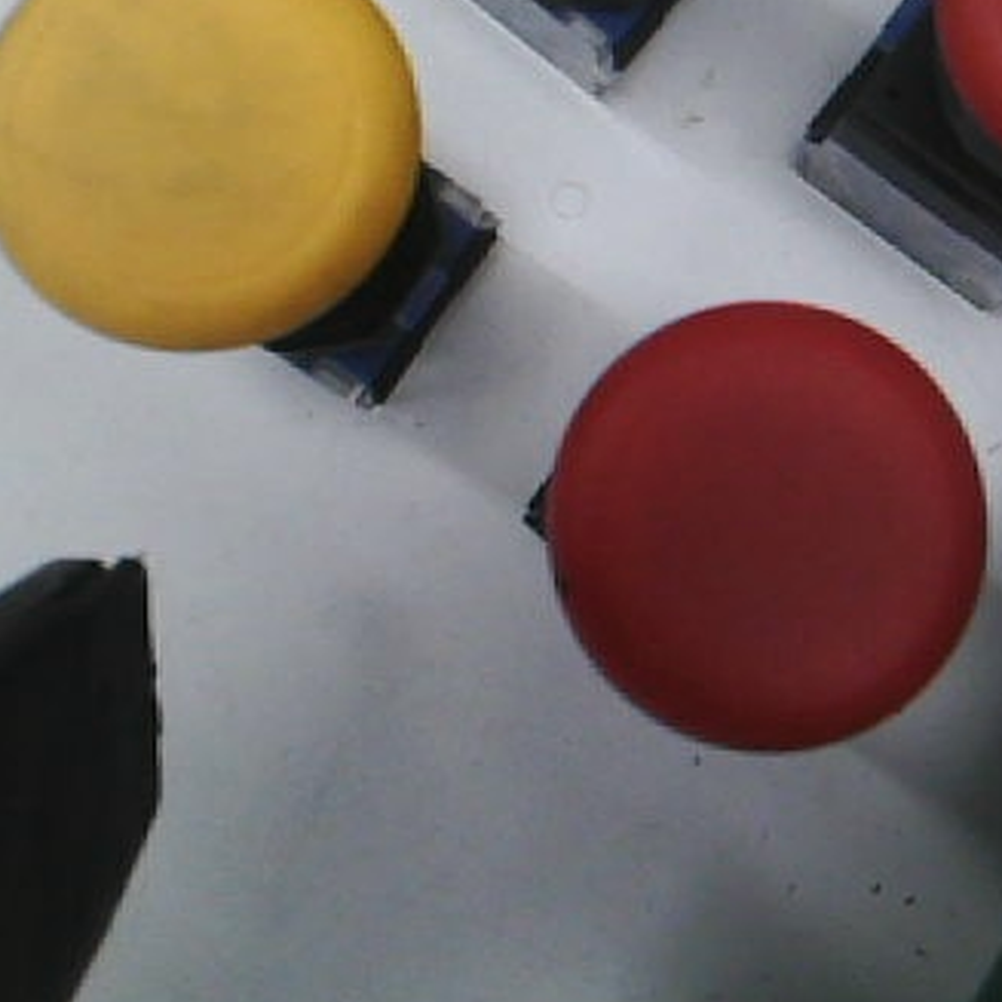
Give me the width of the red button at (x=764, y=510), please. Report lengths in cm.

Roughly 3.8 centimeters.

